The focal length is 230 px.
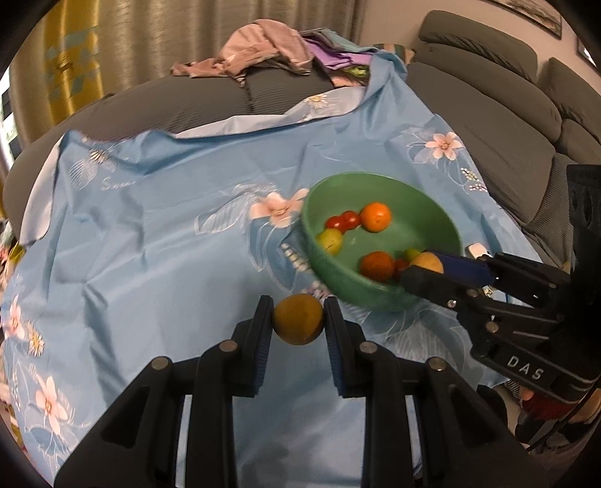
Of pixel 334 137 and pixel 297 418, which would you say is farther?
pixel 334 137

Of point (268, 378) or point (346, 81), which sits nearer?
point (268, 378)

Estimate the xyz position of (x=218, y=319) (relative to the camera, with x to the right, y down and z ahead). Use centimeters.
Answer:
(-9.3, 8.3, 24.0)

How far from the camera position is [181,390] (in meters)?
0.061

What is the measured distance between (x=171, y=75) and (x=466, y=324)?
741 millimetres

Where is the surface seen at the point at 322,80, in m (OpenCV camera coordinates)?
(0.065, -0.505, 0.569)

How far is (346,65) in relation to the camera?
50.8 centimetres

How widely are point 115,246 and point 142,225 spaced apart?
0.063m

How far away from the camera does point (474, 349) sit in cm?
7.4

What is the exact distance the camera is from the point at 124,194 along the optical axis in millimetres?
355

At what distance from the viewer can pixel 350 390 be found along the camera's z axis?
6.4cm

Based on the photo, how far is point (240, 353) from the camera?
0.246 feet

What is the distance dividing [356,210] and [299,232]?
11.7 centimetres

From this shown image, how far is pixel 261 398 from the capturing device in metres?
0.186

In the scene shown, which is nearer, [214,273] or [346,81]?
[214,273]

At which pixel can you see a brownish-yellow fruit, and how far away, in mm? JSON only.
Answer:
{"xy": [298, 319], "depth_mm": 101}

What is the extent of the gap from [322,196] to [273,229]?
0.079 metres

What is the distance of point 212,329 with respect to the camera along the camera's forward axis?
231 millimetres
